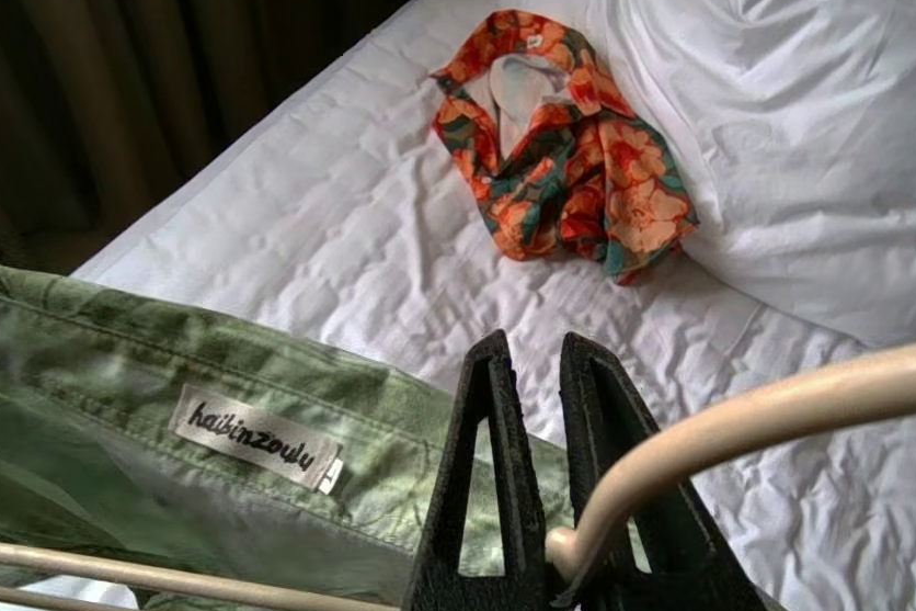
1. Pulling the pillow at pixel (x=914, y=135) toward the side edge of the photo it's farthest from: left or right?
A. left
B. right
A.
2. If the camera wanted to lean toward the pillow at pixel (x=914, y=135), which way would it lean, right or left?
A. right
B. left
A.
